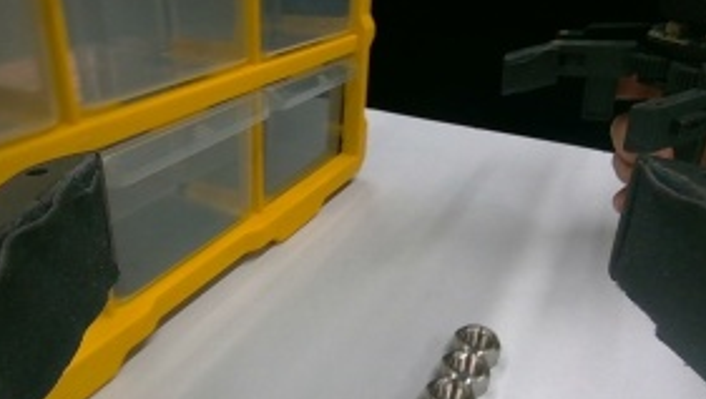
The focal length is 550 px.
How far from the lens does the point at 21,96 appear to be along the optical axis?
187mm

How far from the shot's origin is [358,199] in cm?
43.1

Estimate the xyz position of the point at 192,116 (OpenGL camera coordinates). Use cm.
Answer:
(-7.9, 4.1, -26.4)

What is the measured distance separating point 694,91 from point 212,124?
0.23 m

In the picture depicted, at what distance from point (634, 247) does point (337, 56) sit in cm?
31.7

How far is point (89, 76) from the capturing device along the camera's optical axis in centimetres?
21.1

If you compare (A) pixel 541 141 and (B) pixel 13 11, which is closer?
(B) pixel 13 11

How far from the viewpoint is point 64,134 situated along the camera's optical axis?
0.667ft

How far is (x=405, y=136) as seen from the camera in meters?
0.56

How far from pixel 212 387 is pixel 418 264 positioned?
15.6 cm

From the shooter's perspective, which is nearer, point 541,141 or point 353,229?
point 353,229

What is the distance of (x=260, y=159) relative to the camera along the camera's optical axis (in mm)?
332

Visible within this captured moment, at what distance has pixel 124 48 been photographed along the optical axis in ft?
0.73

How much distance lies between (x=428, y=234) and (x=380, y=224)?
0.04 m

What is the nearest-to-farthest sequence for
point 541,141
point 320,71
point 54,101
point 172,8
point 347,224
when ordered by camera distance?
point 54,101 → point 172,8 → point 320,71 → point 347,224 → point 541,141

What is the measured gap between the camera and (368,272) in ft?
1.13

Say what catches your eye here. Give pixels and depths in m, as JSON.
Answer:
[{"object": "nuts", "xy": [463, 375], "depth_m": 0.258}]

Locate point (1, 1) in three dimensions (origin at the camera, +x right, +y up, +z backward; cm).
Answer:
(-11.6, 6.5, -17.2)
